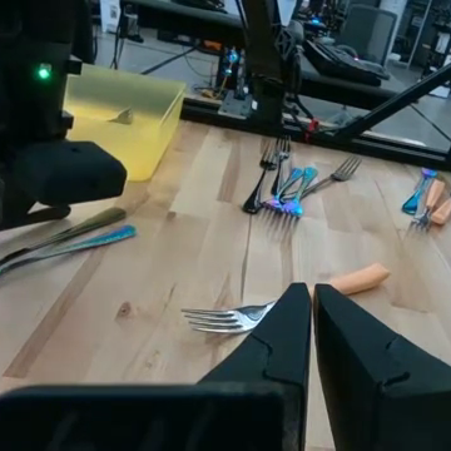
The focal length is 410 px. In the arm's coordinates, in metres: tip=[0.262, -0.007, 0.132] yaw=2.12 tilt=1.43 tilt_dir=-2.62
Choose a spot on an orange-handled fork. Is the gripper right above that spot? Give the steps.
Orange-handled fork: at (353, 278)
Where the gripper would land: below the picture
Error right in the picture ≈ 0.089 m
Error up in the picture ≈ 0.215 m
Picture right, in the arm's axes = (cos(yaw), sin(yaw)) = (cos(2.12), sin(2.12)) = (-0.522, 0.853)
Picture up, in the arm's axes = (-sin(yaw), cos(yaw)) = (-0.853, -0.522)
Move = error right × picture right + error up × picture up = 0.089 × (-0.522, 0.853) + 0.215 × (-0.853, -0.522) = (-0.230, -0.036) m
Target = tip + move = (0.262, -0.007) + (-0.230, -0.036) = (0.032, -0.043) m
Length of the move = √((-0.230)² + (-0.036)²) = 0.233 m
Lined up (within 0.02 m)? 0.233 ≥ 0.02, so no
